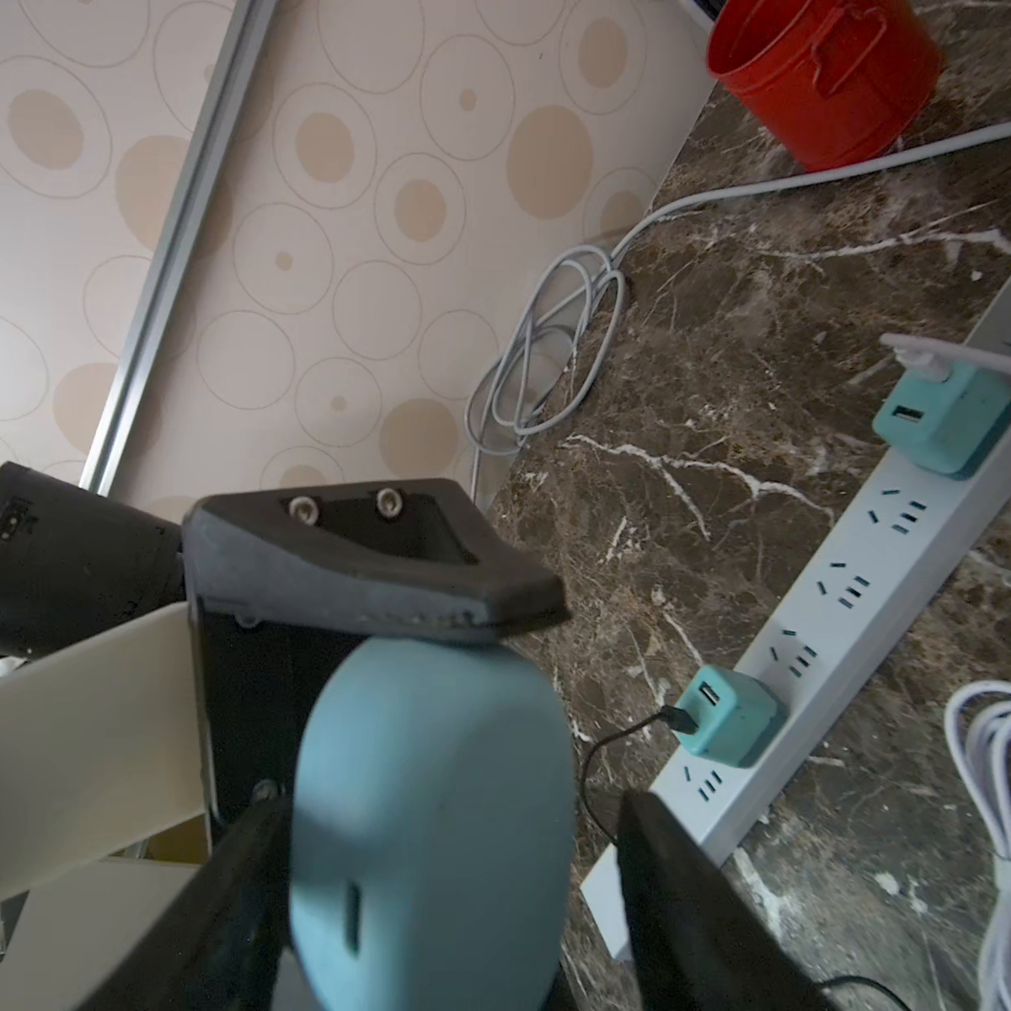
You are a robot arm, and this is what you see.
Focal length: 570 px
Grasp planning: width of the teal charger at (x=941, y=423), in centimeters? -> Just about 5.1 centimeters.
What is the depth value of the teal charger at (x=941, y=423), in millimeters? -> Depth: 239 millimeters.
